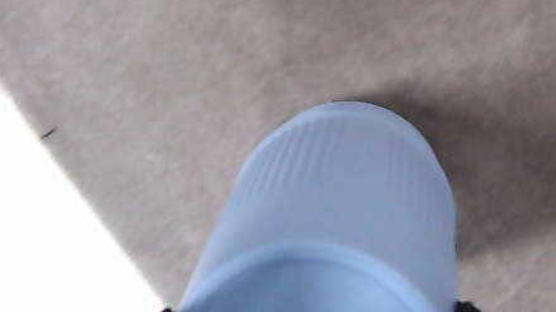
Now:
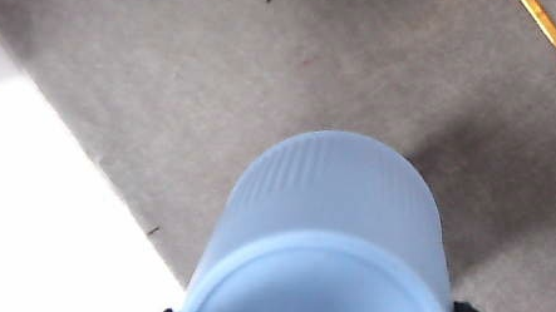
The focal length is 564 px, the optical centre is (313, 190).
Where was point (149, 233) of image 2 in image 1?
[43, 137]
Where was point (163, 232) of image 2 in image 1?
[62, 136]
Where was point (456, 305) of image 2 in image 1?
on the gripper
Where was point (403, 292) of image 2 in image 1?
moved
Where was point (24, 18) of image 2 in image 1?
out of view
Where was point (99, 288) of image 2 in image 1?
out of view
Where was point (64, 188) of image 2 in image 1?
out of view
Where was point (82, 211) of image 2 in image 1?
out of view
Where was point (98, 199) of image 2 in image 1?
out of view
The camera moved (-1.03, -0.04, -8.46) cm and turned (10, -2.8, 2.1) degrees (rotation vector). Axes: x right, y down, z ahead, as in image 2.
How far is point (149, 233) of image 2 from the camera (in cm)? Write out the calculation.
In image 1: (43, 137)
Lens distortion: small
Without the rotation = (43, 137) rotated by (-10, 2.8, -2.1) degrees = (76, 245)
Parallax in x = 76 - 149 = -73 px
Pixels from centre = 76 - 313 = -237 px
Depth = (focal length * move right - pixels from centre * move ahead) / parallax = (564 * (-1.03) - (-237) * (-8.46)) / (-73) = (-580.92 - 2005.02) / (-73) = -2585.94 / (-73) = 35.4 cm
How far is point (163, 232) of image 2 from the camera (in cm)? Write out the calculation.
In image 1: (62, 136)
Lens distortion: small
Without the rotation = (62, 136) rotated by (-10, 2.8, -2.1) degrees = (94, 243)
Parallax in x = 94 - 163 = -69 px
Pixels from centre = 94 - 313 = -219 px
Depth = (focal length * move right - pixels from centre * move ahead) / parallax = (564 * (-1.03) - (-219) * (-8.46)) / (-69) = (-580.92 - 1852.74) / (-69) = -2433.66 / (-69) = 35.3 cm
